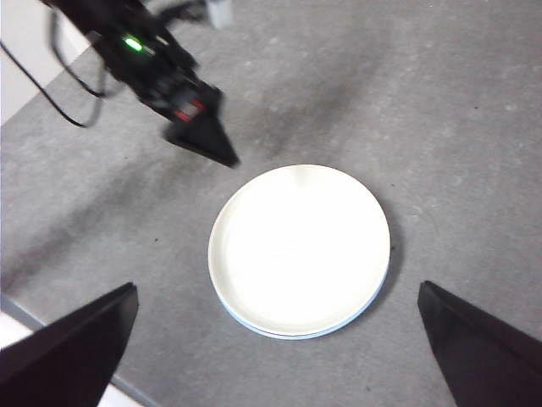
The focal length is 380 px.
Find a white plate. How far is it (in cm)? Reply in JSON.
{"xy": [301, 246], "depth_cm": 44.9}
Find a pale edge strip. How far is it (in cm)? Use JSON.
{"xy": [51, 80], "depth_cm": 79.3}
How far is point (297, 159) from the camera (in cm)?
53.0
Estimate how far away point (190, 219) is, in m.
0.509
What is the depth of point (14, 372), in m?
0.073
